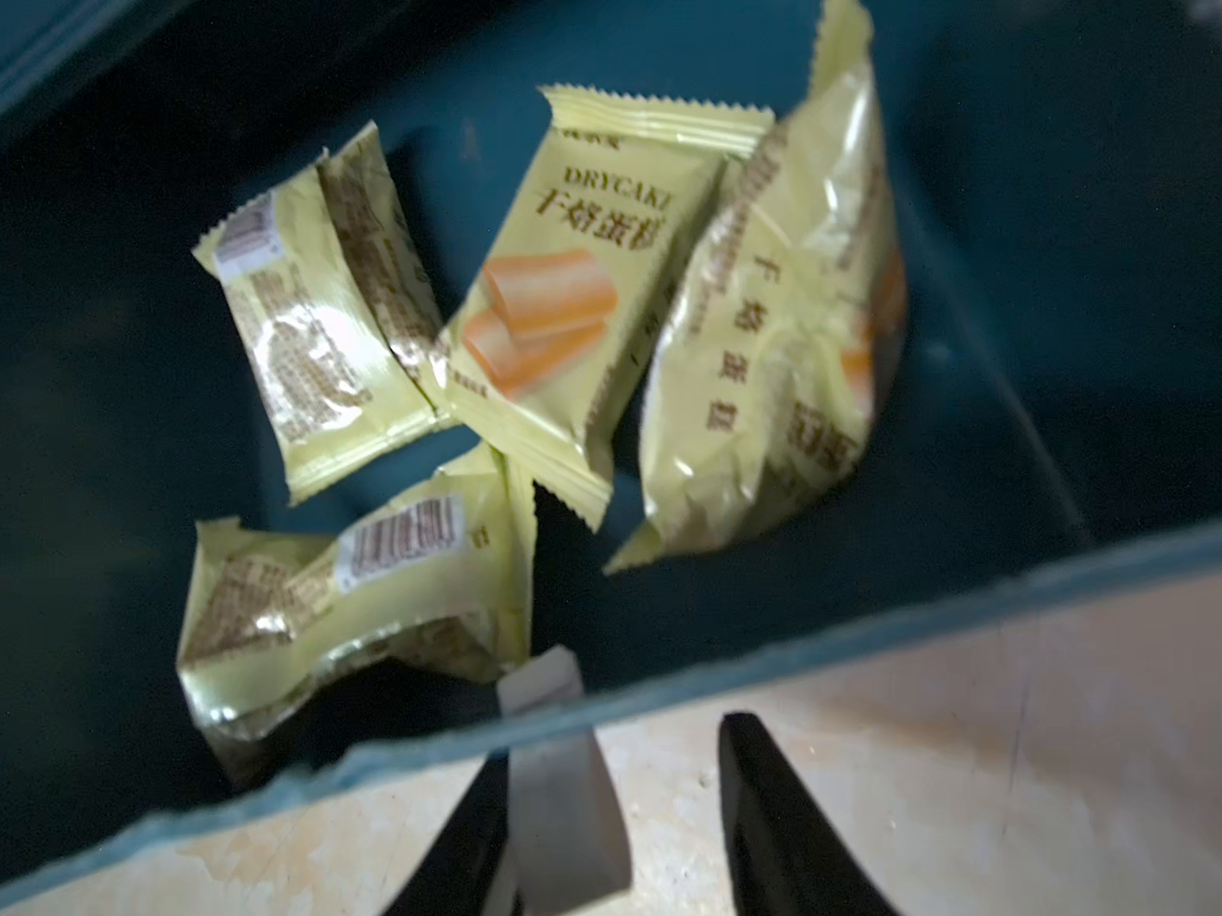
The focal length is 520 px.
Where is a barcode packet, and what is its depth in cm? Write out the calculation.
Pixel: (416, 589)
Opposite edges: (177, 667), (531, 567)
Apparent size = √((531 − 177)² + (667 − 567)²) = 368 px
Actual size ≈ 6.9 cm
Depth = focal length × actual size ÷ apparent size = 520 × 6.9 ÷ 368 = 9.8 cm
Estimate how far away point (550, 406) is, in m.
0.101
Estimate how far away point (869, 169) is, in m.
0.072
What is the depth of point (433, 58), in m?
0.148
